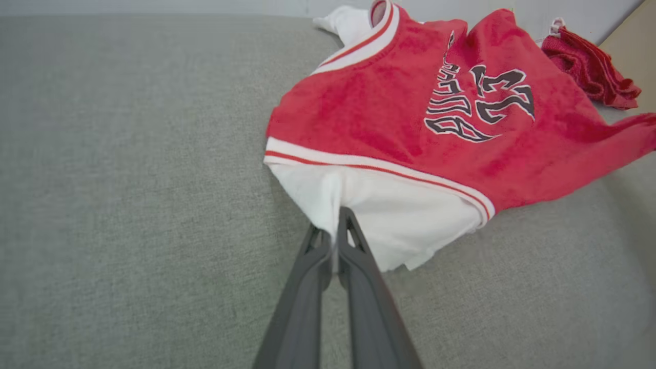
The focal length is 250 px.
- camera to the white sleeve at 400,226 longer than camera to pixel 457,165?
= no
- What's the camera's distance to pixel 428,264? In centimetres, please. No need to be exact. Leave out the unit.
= 16
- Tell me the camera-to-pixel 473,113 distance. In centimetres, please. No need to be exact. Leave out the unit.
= 24
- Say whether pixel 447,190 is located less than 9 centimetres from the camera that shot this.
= no
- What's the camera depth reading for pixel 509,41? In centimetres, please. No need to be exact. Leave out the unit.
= 32
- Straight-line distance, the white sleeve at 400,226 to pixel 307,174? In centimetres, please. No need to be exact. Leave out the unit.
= 6
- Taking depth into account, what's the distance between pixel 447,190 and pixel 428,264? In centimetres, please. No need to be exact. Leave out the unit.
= 5
